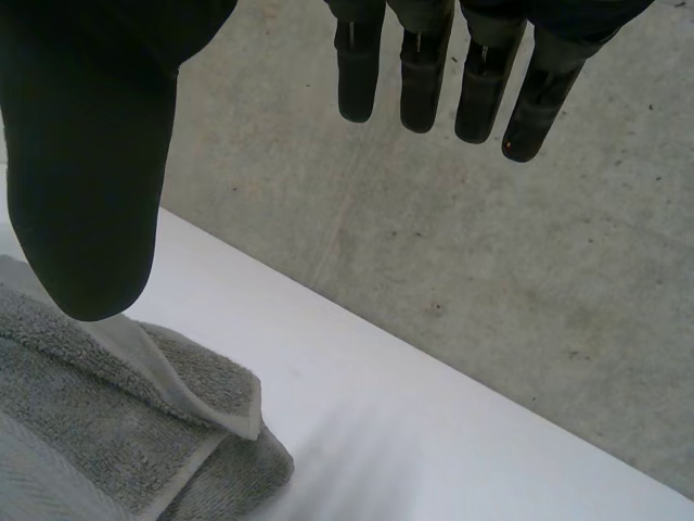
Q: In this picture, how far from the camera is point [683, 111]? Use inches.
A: about 21.0 inches
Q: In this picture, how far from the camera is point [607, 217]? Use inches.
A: about 22.6 inches
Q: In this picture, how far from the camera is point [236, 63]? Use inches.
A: about 29.9 inches
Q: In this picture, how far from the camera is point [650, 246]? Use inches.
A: about 22.1 inches
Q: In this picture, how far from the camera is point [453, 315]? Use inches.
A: about 26.3 inches
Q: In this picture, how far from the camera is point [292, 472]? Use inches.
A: about 12.7 inches
